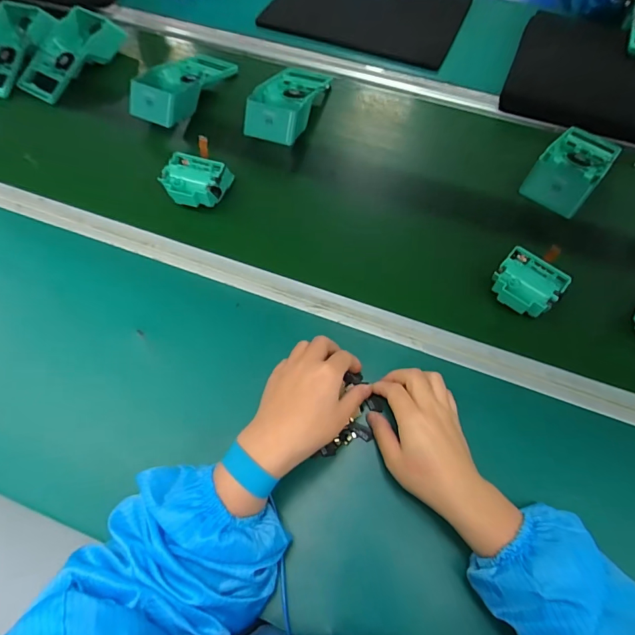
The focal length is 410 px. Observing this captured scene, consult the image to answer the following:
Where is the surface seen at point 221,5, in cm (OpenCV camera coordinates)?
(-18.3, -59.7, 83.3)

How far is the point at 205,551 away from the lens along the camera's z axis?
0.309 meters

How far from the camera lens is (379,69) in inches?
27.73

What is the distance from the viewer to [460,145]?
59.6cm

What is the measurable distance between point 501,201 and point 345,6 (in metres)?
0.497

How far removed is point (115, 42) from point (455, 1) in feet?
2.011

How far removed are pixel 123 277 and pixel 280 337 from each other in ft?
0.699

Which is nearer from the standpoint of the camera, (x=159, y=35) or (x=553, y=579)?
(x=553, y=579)

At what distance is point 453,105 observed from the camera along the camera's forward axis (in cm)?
65.4

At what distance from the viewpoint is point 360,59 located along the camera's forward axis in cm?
72.2

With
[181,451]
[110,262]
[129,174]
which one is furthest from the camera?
[129,174]

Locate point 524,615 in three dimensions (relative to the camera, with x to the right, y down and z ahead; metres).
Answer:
(0.164, 0.237, 0.310)

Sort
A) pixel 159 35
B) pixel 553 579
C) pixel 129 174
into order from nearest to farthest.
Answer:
pixel 553 579
pixel 129 174
pixel 159 35

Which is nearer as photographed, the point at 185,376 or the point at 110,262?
the point at 185,376

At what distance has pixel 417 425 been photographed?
37.2cm

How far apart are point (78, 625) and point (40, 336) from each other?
1.062ft

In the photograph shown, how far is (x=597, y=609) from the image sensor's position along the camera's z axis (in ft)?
0.941

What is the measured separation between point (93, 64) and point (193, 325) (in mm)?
537

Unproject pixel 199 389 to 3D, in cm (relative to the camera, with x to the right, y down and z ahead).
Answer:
(-13.1, 8.1, 46.3)

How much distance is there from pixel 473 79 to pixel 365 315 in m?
0.465

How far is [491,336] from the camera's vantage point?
0.503 m

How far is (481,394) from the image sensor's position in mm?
509

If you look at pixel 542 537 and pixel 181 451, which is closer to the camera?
pixel 542 537
